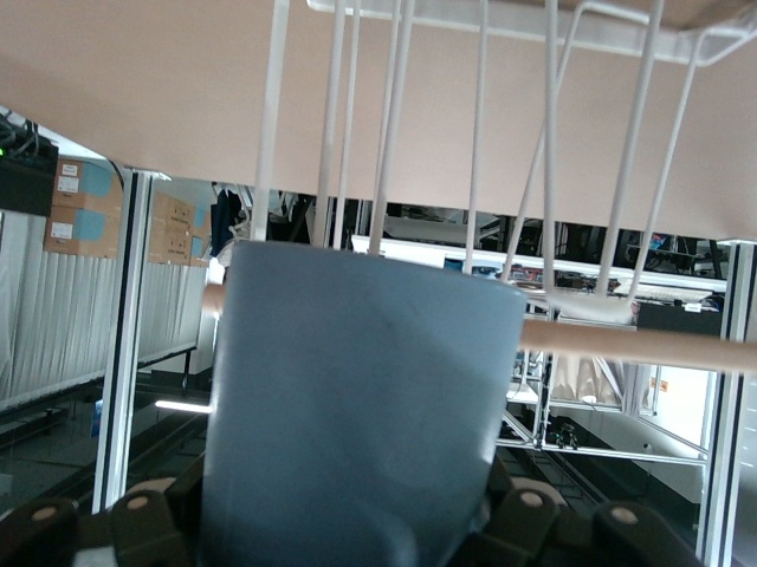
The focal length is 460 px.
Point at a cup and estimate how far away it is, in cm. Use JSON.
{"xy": [355, 414], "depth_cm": 9.7}
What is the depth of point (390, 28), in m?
0.284
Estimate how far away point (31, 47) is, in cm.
37.1
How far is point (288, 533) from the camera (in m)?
0.101
